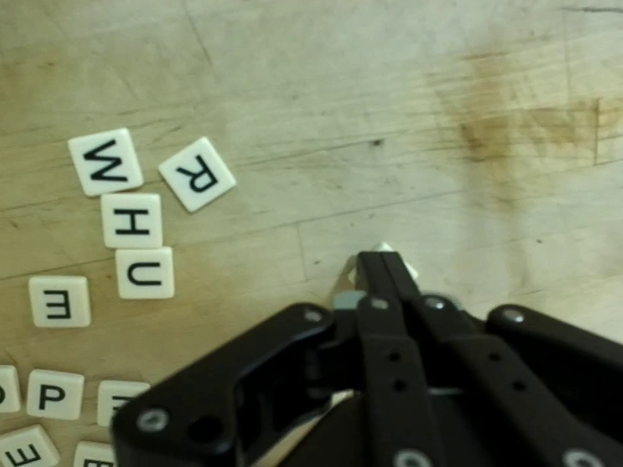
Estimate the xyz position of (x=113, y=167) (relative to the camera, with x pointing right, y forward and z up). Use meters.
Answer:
(-0.062, 0.148, 0.021)

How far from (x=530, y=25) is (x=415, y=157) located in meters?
0.053

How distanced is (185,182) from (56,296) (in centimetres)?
6.0

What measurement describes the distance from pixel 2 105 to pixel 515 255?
0.596 ft

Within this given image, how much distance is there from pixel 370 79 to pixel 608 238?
4.34 inches

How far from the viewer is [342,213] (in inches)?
6.60

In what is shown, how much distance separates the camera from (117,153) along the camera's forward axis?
0.147 metres

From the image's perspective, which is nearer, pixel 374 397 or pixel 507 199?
pixel 374 397

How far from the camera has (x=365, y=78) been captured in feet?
0.504

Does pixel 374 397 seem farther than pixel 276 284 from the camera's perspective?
No

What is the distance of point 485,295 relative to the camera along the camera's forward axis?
186mm

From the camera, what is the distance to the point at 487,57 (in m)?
0.157

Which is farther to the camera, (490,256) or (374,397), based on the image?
(490,256)

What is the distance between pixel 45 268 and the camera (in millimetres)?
160

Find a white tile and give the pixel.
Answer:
(409,268)

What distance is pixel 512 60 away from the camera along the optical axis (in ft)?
0.519

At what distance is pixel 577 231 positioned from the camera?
18.2cm

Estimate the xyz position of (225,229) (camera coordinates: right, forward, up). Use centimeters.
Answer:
(-3.0, 16.4, 0.1)
